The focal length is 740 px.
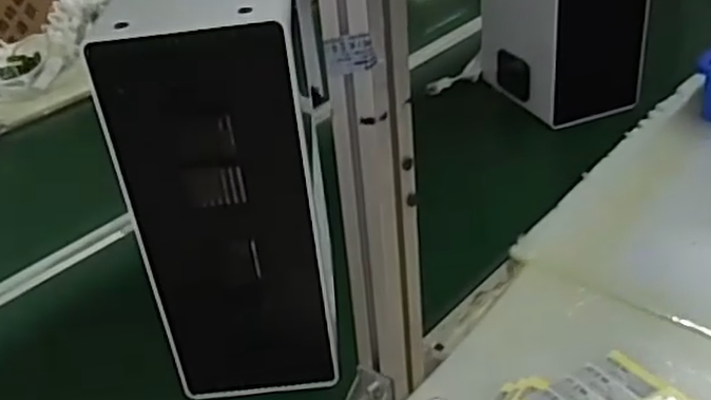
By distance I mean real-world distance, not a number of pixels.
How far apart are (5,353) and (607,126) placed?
782mm

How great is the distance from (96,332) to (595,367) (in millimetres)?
447

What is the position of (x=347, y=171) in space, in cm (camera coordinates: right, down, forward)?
(-0.7, -2.0, 52.7)

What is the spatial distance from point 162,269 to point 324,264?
0.131 m

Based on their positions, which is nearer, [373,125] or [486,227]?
[373,125]

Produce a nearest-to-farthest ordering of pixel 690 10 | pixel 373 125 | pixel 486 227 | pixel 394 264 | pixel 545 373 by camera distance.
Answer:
pixel 373 125
pixel 394 264
pixel 545 373
pixel 486 227
pixel 690 10

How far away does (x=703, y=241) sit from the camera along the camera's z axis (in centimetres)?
107.9

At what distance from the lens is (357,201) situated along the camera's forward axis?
53.5 cm

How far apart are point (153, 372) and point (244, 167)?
24.0 centimetres

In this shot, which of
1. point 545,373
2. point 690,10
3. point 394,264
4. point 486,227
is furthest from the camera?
point 690,10

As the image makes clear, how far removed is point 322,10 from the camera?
1.560 ft

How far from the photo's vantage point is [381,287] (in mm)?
573

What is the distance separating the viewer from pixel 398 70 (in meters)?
0.493

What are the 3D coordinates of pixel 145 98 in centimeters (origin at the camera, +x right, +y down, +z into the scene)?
(-14.7, -7.0, 51.1)

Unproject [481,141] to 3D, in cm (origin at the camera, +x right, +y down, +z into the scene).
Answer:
(19.5, -9.0, 117.2)

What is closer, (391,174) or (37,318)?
(391,174)

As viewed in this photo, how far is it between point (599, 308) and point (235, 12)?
453 millimetres

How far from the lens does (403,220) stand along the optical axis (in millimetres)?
552

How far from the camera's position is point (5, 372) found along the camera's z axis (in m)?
0.642

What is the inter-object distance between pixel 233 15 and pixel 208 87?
5.2cm

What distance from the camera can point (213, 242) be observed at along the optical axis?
1.917ft

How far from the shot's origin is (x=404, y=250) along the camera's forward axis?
56.7 cm
